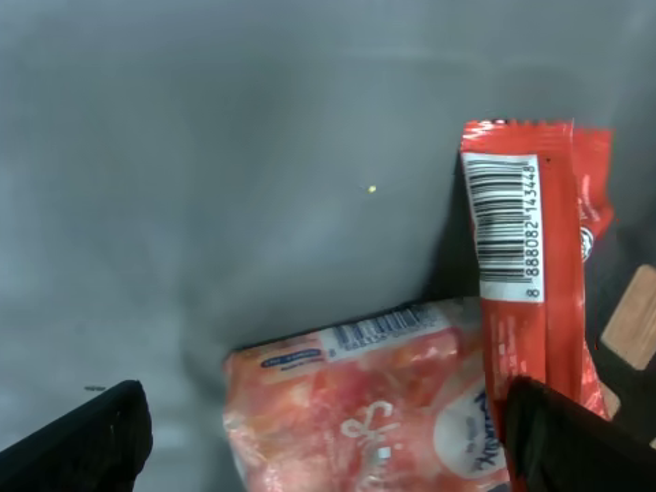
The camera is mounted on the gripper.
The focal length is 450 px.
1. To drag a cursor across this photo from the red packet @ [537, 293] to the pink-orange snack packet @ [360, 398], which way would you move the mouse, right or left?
left
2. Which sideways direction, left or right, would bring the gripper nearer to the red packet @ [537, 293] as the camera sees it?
right
